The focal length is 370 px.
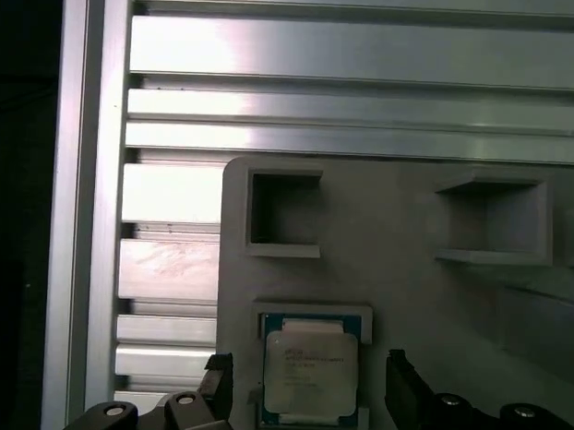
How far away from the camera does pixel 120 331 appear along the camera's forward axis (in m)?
0.19

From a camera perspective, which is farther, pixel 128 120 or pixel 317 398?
pixel 128 120

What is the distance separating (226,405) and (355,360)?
66mm

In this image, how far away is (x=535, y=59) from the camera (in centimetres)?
19.5

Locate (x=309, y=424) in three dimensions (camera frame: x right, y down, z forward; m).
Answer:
(0.011, 0.099, 0.170)

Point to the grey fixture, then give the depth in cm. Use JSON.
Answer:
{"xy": [409, 302], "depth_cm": 18.2}

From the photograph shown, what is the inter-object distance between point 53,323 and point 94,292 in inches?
1.07

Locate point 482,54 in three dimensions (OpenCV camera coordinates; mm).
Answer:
(104, -85, 195)

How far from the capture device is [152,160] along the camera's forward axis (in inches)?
7.70

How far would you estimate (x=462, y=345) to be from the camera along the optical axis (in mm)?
181

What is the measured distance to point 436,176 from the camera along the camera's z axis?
0.19 m

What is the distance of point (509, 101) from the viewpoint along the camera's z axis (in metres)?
0.20

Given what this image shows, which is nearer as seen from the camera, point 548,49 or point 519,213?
point 519,213

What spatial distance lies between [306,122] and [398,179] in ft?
0.18

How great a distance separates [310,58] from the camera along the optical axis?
0.641 ft

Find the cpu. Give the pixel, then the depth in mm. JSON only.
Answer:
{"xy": [309, 370], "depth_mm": 166}

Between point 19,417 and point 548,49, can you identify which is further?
point 19,417

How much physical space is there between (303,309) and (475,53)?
0.16 m

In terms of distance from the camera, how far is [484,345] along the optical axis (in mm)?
181
